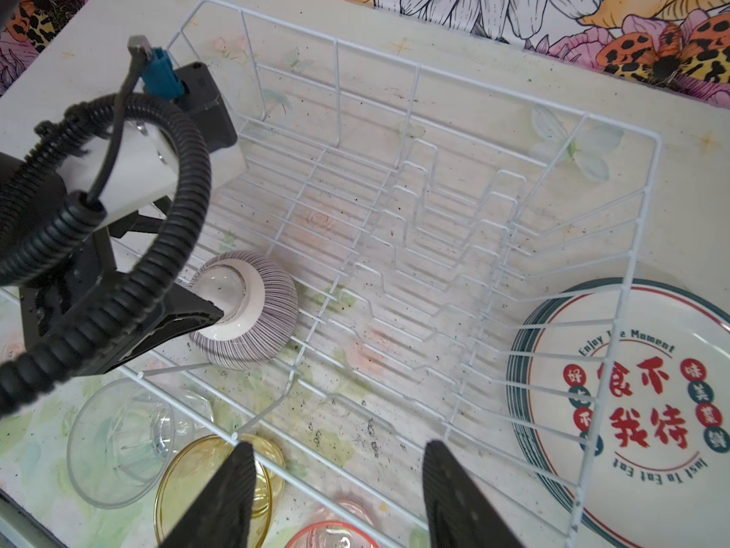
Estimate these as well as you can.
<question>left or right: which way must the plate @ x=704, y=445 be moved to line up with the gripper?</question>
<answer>left</answer>
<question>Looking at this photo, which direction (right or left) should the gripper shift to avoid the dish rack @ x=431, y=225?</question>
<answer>left</answer>
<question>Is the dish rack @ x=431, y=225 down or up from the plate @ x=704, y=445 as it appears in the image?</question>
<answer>up</answer>
